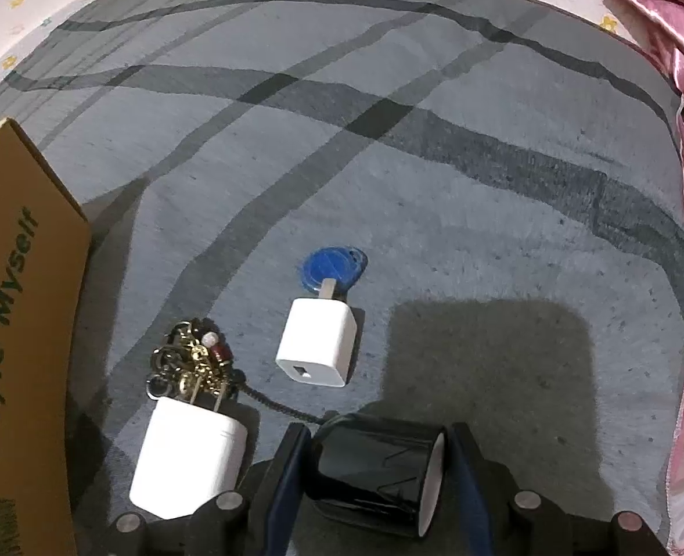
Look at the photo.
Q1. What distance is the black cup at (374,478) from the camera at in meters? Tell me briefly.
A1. The z-distance from the camera to the black cup at (374,478) is 0.087 m.

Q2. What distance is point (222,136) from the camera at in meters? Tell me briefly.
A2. The z-distance from the camera to point (222,136) is 0.256 m.

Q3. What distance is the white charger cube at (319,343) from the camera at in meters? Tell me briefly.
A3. The z-distance from the camera to the white charger cube at (319,343) is 0.141 m.

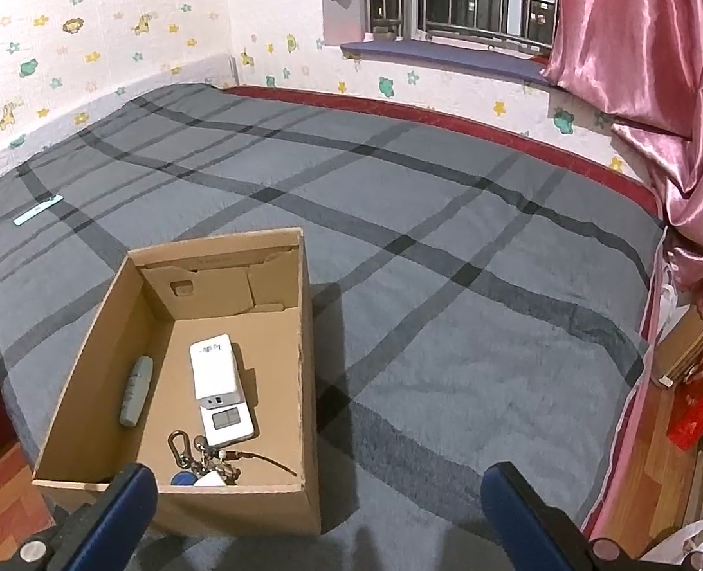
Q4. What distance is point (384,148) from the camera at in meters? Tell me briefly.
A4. The z-distance from the camera to point (384,148) is 0.942 m.

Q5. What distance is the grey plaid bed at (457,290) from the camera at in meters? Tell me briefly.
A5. The z-distance from the camera to the grey plaid bed at (457,290) is 0.534 m.

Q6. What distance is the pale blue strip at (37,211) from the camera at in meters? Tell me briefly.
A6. The z-distance from the camera to the pale blue strip at (37,211) is 0.859 m.

